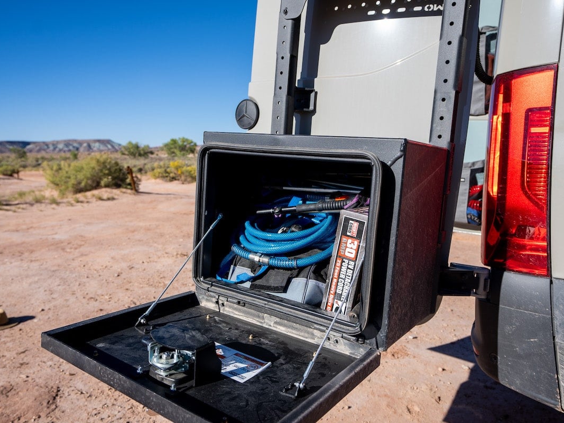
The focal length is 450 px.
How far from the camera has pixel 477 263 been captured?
19.0ft

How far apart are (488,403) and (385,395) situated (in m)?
0.68

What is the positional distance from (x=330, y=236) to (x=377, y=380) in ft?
4.89

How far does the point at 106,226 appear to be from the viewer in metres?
9.34

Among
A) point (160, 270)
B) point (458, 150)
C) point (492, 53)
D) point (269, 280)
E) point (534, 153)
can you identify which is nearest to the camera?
point (534, 153)

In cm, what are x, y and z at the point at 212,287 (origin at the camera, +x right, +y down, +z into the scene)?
(-37, 40, 237)

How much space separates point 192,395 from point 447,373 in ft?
8.09

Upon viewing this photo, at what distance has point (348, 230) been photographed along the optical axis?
203cm

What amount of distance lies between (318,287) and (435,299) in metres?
0.55

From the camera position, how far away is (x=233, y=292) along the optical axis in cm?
228

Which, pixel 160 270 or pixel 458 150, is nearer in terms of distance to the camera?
pixel 458 150

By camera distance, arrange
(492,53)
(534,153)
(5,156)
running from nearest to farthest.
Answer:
(534,153) < (492,53) < (5,156)

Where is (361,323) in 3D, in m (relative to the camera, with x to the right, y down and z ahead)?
(0.31, 0.44, 1.73)

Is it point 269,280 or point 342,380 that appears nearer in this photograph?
point 342,380

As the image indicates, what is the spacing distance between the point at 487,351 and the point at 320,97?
1.47 m

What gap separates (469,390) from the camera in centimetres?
314

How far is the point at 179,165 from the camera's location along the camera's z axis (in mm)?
27370

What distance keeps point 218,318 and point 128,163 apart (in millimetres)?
40417

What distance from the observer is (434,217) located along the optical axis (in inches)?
75.8

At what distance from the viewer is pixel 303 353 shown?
1.94 m

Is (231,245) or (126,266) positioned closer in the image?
(231,245)

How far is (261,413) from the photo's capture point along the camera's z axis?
4.82 feet

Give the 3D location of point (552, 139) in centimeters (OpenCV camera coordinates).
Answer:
(88, -23, 145)
